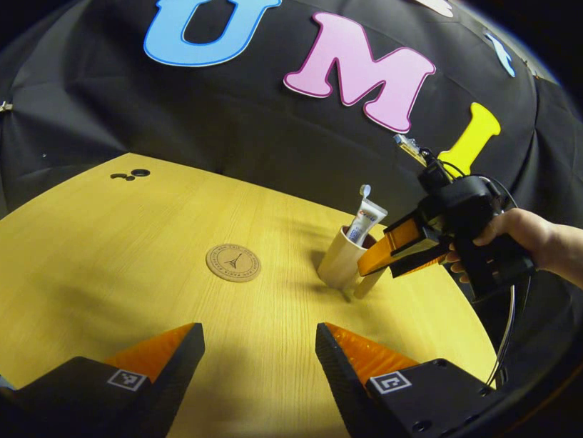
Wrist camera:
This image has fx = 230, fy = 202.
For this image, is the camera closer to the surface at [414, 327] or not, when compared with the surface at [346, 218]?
Yes.
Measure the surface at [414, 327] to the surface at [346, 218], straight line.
About 413 millimeters.
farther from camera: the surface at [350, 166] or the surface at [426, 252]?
The surface at [350, 166].
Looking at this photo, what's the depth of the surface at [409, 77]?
About 427 millimeters.
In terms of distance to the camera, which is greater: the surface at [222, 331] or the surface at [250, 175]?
The surface at [250, 175].
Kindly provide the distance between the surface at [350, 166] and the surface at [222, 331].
About 539 millimeters.
